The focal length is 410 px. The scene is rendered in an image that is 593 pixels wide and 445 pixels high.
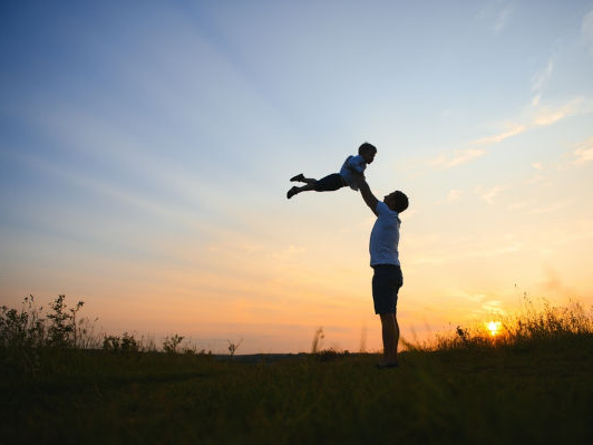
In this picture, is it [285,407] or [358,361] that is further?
[358,361]

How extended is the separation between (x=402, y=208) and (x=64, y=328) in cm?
691

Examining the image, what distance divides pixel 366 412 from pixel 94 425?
7.85 feet

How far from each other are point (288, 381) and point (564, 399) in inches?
115

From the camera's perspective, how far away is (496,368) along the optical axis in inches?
212

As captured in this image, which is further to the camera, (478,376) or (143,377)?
(143,377)

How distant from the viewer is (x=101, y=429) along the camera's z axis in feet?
11.1

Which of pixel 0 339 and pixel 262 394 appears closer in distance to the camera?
pixel 262 394

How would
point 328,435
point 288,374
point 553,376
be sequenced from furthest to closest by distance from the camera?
point 288,374, point 553,376, point 328,435

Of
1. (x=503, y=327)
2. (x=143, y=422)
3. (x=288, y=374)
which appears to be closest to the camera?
(x=143, y=422)

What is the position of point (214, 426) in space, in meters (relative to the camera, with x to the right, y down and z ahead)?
(-0.65, 1.63, 3.24)

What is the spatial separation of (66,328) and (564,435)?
8547 mm

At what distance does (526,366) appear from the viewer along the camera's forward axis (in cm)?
537

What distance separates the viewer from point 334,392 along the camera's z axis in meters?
3.93

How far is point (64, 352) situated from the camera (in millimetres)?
7433

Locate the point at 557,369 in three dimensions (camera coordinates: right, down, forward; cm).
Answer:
(312, 176, 486)

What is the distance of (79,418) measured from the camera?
3.84m

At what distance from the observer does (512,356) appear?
268 inches

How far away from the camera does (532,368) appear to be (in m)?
5.12

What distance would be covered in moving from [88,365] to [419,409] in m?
6.45

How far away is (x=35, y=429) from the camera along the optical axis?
11.3ft

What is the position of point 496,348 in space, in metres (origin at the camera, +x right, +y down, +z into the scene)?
(3.85, 2.42, 7.82)

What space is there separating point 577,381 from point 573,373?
2.96ft
